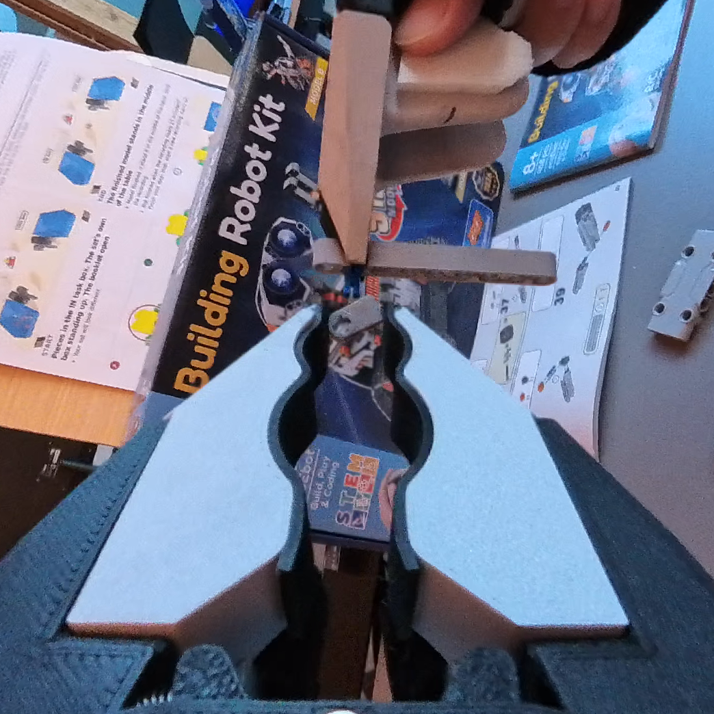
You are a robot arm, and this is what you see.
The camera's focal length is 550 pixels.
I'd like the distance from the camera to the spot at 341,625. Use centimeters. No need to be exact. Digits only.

48

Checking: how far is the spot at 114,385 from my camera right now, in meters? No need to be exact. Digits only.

0.40

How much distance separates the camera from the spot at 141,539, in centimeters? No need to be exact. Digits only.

7

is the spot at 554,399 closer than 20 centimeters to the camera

no

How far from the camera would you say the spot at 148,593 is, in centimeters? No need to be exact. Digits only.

7

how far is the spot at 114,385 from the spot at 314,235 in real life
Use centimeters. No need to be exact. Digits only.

19

